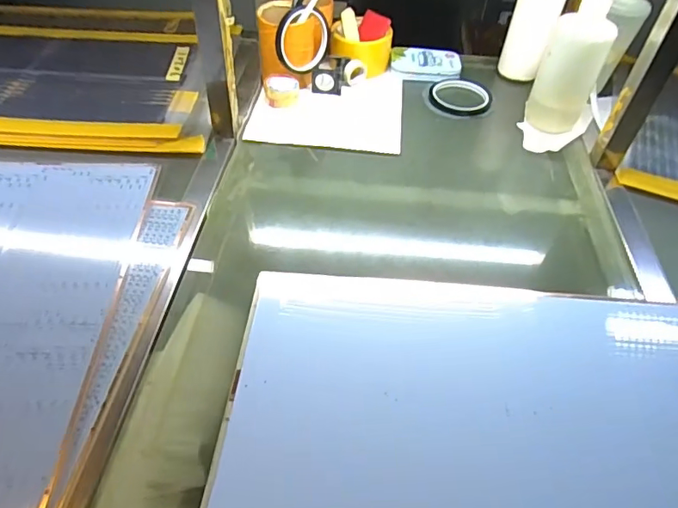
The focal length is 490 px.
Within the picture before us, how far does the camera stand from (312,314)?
46.5 cm

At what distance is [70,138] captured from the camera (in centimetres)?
63.2

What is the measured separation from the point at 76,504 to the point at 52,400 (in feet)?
0.286

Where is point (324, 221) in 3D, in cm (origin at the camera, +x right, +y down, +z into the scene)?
(-1.7, -3.8, 57.4)

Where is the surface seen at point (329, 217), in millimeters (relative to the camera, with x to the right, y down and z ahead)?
(-12, -44, 578)

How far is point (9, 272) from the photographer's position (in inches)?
19.24

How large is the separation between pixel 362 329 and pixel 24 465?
0.287 m

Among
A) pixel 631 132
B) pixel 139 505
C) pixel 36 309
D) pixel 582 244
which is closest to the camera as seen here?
pixel 139 505

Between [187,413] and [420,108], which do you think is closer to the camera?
[187,413]

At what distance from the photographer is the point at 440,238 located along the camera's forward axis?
1.839 ft

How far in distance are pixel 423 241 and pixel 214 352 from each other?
256mm

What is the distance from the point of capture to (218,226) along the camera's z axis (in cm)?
55.8

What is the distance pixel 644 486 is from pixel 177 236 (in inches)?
19.90

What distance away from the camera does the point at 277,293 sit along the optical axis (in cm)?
48.0

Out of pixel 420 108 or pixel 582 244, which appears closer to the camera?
pixel 582 244

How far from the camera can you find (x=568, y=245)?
0.562 metres

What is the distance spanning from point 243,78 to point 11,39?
0.416 m

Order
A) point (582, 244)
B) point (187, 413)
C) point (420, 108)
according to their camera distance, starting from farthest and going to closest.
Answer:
point (420, 108) → point (582, 244) → point (187, 413)

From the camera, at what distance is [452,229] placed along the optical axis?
0.569 metres

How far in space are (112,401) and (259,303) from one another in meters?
0.149

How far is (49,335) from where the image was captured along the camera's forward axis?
44.1cm

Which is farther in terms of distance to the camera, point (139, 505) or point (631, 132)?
point (631, 132)

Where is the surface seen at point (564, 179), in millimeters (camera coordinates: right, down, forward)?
(294, -98, 651)
